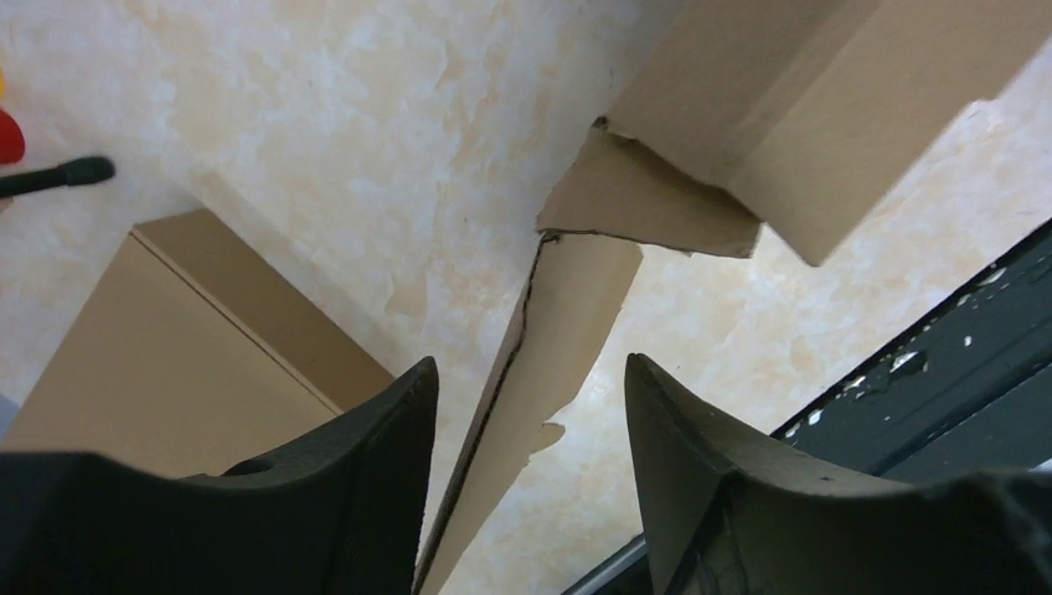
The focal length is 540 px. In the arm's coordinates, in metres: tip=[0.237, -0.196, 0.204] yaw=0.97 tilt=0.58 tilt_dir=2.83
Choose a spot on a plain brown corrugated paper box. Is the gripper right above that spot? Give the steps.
Plain brown corrugated paper box: at (790, 99)
Spot straight below the gripper: (591, 234)
Offset right in the image: about 0.050 m
Offset up in the image: about 0.069 m
Image right, in the arm's axes = (cos(yaw), sin(yaw)) = (cos(0.97), sin(0.97)) = (0.565, 0.825)
Image up, in the arm's axes = (-sin(yaw), cos(yaw)) = (-0.825, 0.565)
Move = offset right * image right + offset up * image up = 0.050 * (0.565, 0.825) + 0.069 * (-0.825, 0.565) = (-0.029, 0.080) m
New position = tip + move = (0.237, -0.196) + (-0.029, 0.080) = (0.208, -0.116) m
Distance to move = sqrt((-0.029)^2 + 0.080^2) = 0.085 m
Lined up (within 0.02 m)? 0.085 >= 0.02, so no
